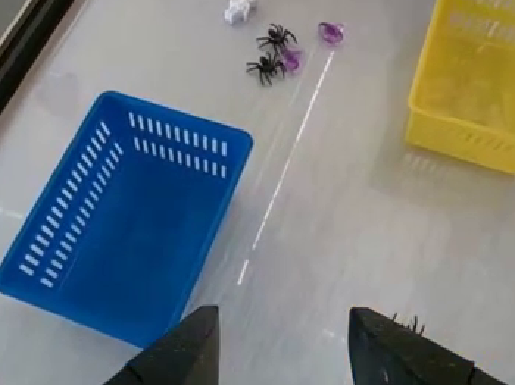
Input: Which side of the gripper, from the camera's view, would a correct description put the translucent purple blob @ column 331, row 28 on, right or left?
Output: right
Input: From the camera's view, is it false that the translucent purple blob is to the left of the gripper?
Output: yes
